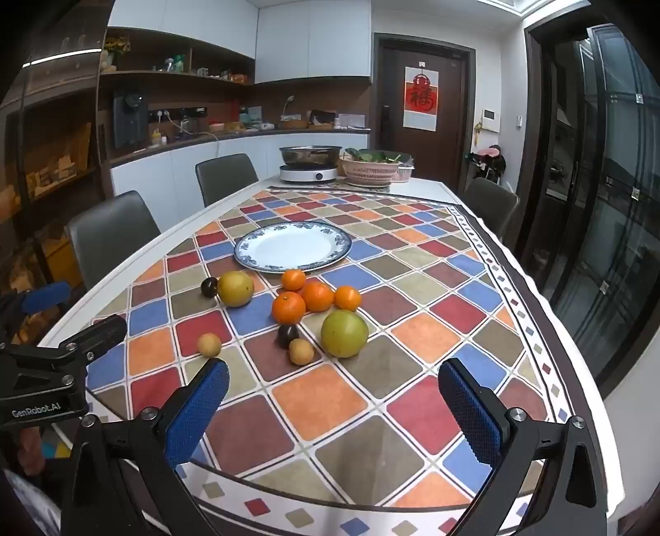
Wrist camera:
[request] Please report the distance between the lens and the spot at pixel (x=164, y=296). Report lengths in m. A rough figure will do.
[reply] Approximately 0.34 m
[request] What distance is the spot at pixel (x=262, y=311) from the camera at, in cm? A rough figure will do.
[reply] Approximately 32 cm
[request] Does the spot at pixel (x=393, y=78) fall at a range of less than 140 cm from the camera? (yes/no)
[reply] No
